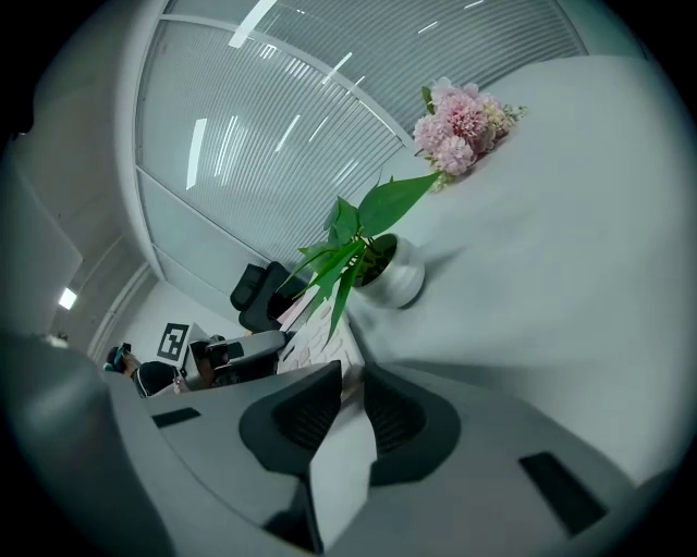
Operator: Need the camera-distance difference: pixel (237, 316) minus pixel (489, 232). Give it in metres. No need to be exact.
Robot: 2.03
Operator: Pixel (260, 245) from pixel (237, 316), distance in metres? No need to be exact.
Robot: 1.70
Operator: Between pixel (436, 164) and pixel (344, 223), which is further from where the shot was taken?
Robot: pixel (436, 164)
